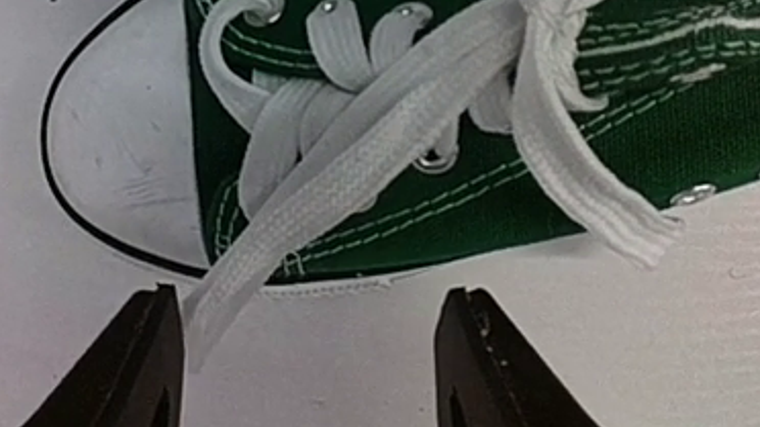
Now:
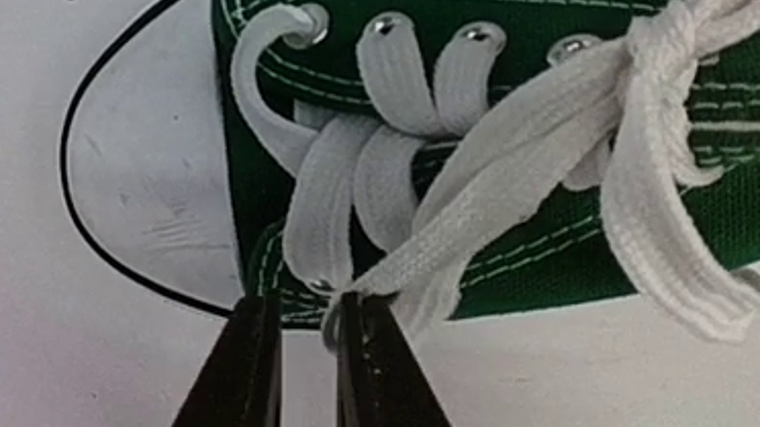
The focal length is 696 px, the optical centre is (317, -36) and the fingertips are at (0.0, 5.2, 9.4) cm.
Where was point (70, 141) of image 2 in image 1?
[52, 111]
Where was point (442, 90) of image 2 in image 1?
[376, 54]
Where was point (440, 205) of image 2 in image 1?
[362, 130]
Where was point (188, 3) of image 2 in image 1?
out of view
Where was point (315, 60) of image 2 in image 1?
[271, 34]
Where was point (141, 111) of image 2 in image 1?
[118, 83]
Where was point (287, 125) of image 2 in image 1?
[245, 87]
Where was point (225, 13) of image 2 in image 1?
out of view
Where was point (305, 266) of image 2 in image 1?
[257, 210]
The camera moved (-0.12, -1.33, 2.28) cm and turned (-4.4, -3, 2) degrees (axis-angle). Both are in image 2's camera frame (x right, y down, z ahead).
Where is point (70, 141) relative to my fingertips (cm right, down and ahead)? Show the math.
In image 1: (52, 111)
Lens distortion: large, but it has little effect on this depth
With the camera's turn undone = (52, 111) rotated by (4.4, 3, -2) degrees = (100, 62)
Shift in y = 62 - 141 = -79 px
Pixels from centre = 62 - (-36) = 98 px
Depth = (focal length * move down - pixels from centre * move ahead) / shift = (696 * (-1.33) - 98 * 2.28) / (-79) = (-925.68 - 223.44) / (-79) = -1149.12 / (-79) = 14.5 cm
Right of the camera ≈ -5.5 cm
Down from the camera ≈ 4.0 cm
From the fingertips = (right, down, depth) - fingertips = (-5.5, 4.0, 14.5) - (0.0, 5.2, 9.4) = (-5.5, -1.2, 5.1) cm
Would closing now pinch that exact spot? no
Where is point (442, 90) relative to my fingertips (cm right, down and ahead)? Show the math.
In image 1: (376, 54)
Lens distortion: small
With the camera's turn undone = (376, 54) rotated by (4.4, 3, -2) degrees = (415, -2)
Shift in y = -2 - 90 = -92 px
Pixels from centre = -2 - (-36) = 34 px
Depth = (focal length * move down - pixels from centre * move ahead) / shift = (696 * (-1.33) - 34 * 2.28) / (-92) = (-925.68 - 77.52) / (-92) = -1003.2 / (-92) = 10.9 cm
Right of the camera = (x - centre x) * depth / focal length = (442 - 317) * 10.9 / 696 = 2.0 cm
Down from the camera = (y - centre y) * depth / focal length = (90 - (-36)) * 10.9 / 696 = 2.0 cm
From the fingertips = (right, down, depth) - fingertips = (2.0, 2.0, 10.9) - (0.0, 5.2, 9.4) = (2.0, -3.2, 1.5) cm
Would closing now pinch that exact spot? no
